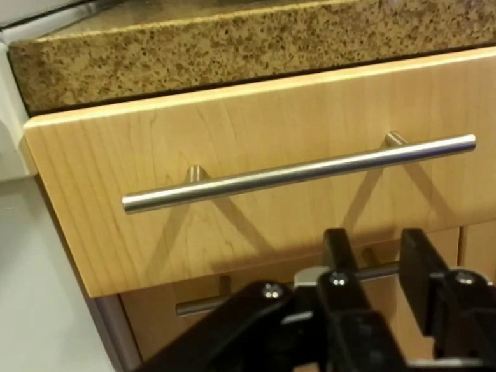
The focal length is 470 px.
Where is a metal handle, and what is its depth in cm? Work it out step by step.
Pixel: (404, 153)
Edge pixels: (122, 198), (470, 134)
Apparent size = √((470 − 122)² + (198 − 134)²) = 354 px
Actual size ≈ 20.4 cm
Distance = focal length × actual size ÷ apparent size = 470 × 20.4 ÷ 354 = 27.1 cm
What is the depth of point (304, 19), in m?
0.28
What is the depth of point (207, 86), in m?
0.29
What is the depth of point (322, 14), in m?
0.28
